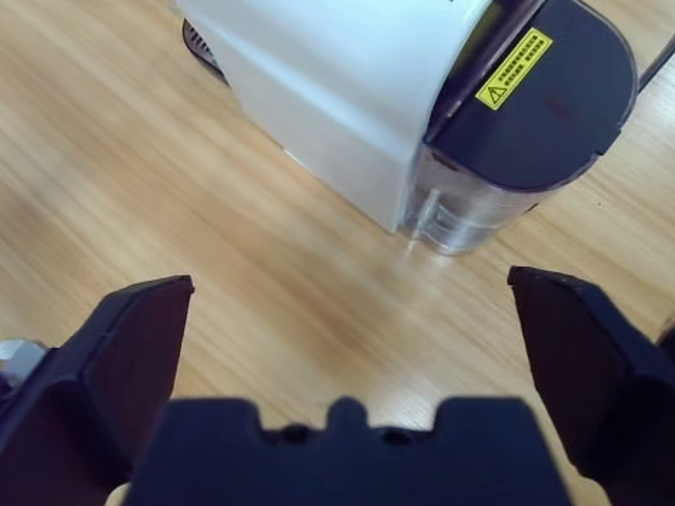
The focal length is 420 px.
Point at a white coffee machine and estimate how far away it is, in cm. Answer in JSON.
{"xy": [417, 69], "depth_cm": 17.4}
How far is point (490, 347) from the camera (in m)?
0.354
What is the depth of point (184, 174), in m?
0.385
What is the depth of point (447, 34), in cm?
16.1
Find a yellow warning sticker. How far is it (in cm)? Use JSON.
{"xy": [531, 47], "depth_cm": 20.4}
